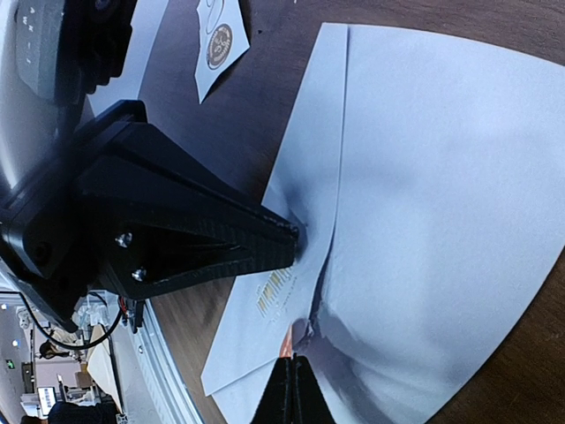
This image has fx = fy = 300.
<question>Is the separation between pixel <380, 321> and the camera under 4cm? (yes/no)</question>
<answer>No.</answer>
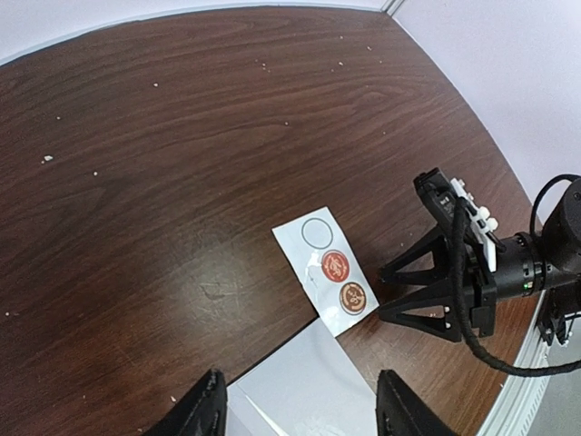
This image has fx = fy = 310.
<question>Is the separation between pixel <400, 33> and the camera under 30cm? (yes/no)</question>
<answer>No.</answer>
